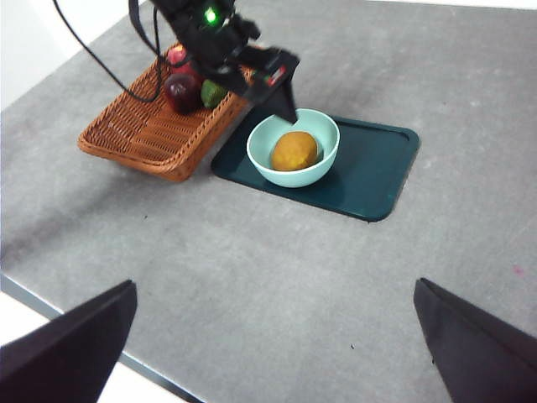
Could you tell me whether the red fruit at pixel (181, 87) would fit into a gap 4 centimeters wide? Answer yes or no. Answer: No
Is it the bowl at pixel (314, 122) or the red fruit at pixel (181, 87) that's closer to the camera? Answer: The bowl
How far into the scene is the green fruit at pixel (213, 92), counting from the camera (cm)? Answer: 58.6 centimeters
